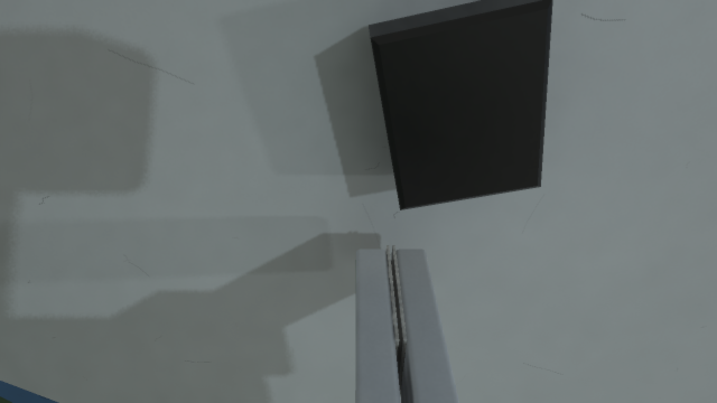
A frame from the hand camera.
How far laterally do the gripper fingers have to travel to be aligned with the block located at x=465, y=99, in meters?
About 0.014 meters to the right, I think.
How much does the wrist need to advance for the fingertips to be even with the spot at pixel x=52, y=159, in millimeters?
It's 16 millimeters.
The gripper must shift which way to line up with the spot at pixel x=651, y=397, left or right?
Right.
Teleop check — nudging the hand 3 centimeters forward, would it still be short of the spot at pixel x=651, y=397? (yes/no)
no
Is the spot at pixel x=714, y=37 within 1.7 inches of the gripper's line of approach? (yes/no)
no
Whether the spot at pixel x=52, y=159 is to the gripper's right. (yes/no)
no
